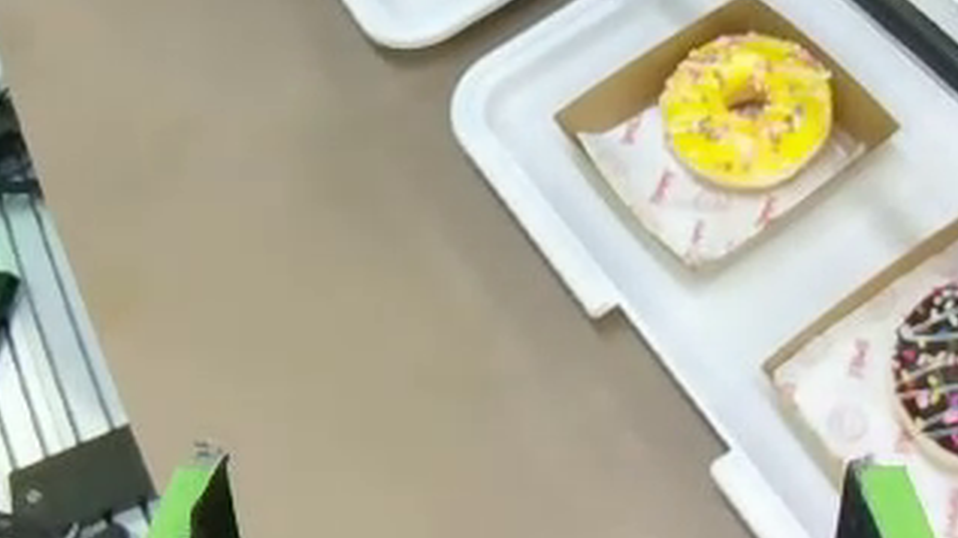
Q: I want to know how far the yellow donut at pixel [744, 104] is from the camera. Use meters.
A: It's 0.588 meters away.
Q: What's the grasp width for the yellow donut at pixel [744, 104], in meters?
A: I'd say 0.095 meters.
